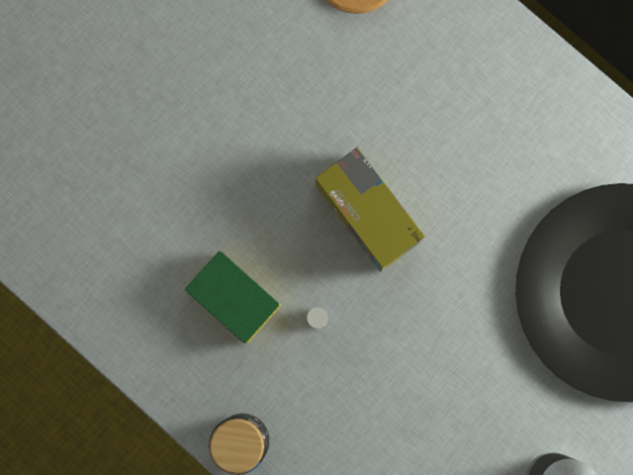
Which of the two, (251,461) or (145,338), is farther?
(145,338)

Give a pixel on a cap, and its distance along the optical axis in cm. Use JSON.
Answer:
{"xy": [317, 318], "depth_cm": 148.4}

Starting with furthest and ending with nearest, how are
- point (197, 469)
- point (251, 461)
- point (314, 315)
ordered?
point (197, 469) > point (314, 315) > point (251, 461)

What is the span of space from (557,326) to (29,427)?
1.23 metres

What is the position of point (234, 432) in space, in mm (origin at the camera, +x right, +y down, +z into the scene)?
(-92, 219, 1390)

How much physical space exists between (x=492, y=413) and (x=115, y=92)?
60.6cm

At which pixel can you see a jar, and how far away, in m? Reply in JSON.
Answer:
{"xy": [238, 443], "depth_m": 1.388}

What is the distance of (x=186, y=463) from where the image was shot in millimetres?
2347

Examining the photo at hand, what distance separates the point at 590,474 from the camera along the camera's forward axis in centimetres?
135.7

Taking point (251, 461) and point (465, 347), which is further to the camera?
point (465, 347)

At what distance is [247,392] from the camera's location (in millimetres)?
1497

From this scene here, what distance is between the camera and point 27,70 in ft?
5.04

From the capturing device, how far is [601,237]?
4.948 ft

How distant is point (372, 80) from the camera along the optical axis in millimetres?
1533

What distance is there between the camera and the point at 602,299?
1501 mm

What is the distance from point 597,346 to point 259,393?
412 mm

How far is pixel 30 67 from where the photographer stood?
5.046 feet

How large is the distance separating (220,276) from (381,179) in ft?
0.73

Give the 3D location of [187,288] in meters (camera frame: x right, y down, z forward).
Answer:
(-0.154, 0.061, 1.475)
